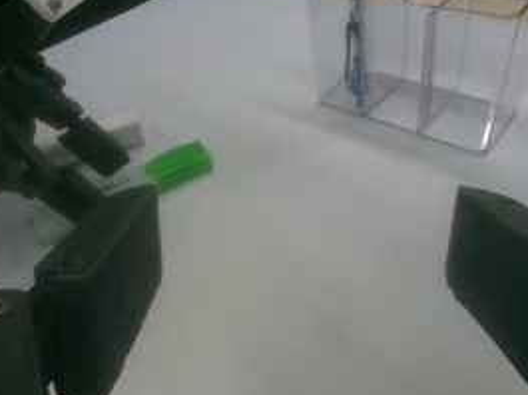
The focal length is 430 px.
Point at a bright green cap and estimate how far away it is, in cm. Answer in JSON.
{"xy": [184, 162], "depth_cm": 28.1}
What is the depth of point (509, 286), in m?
0.081
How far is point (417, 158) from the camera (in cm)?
27.0
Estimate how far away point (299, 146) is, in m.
0.296
